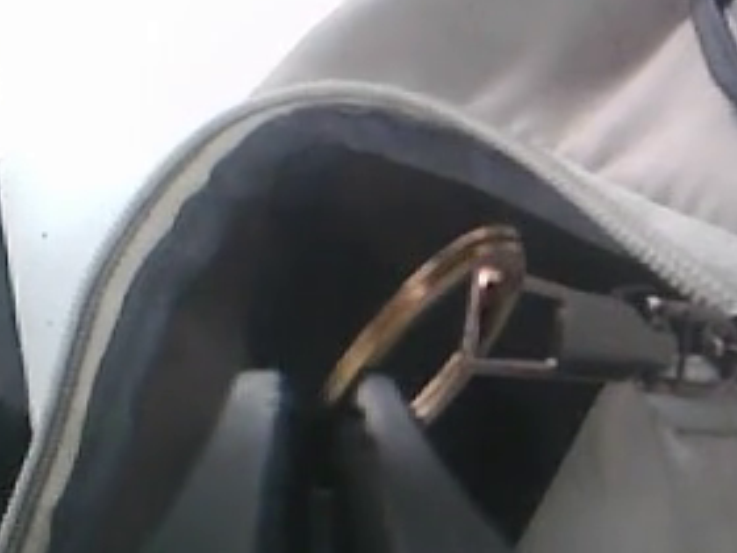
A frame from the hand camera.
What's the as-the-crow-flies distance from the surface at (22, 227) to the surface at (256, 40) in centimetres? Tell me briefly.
About 11.6 centimetres.

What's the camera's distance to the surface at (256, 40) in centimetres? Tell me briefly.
Somewhere near 48.7 centimetres.

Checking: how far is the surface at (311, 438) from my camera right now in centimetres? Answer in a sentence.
It's roughly 10.8 centimetres from the lens.

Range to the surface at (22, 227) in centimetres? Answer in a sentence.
It's 49.6 centimetres away.

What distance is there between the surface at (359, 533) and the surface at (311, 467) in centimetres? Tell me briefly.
Approximately 1.0 centimetres.

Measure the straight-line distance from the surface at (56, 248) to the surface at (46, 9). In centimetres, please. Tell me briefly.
Straight line: 13.0 centimetres.

